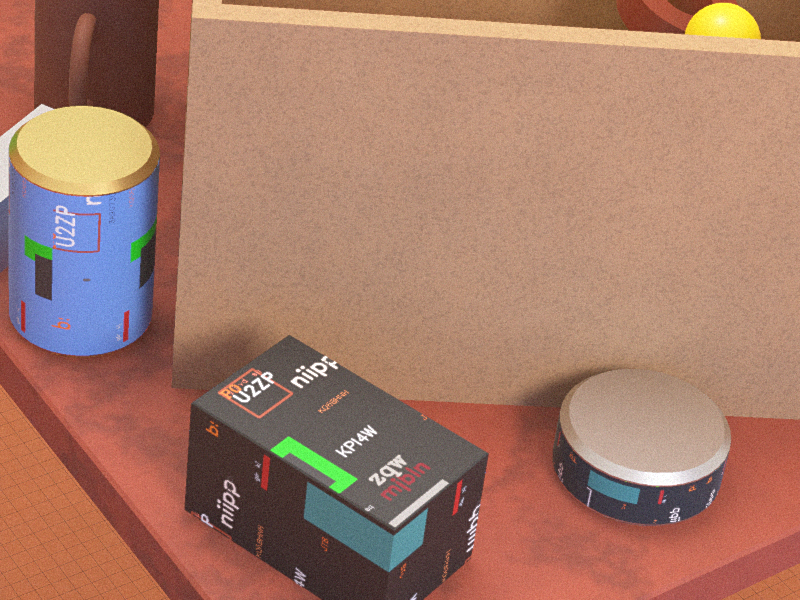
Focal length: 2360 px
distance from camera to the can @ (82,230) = 115.0 centimeters
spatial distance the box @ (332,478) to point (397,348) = 14.5 centimeters
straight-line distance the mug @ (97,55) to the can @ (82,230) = 19.6 centimeters
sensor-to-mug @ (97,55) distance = 131.7 centimeters
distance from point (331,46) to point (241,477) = 20.1 centimeters
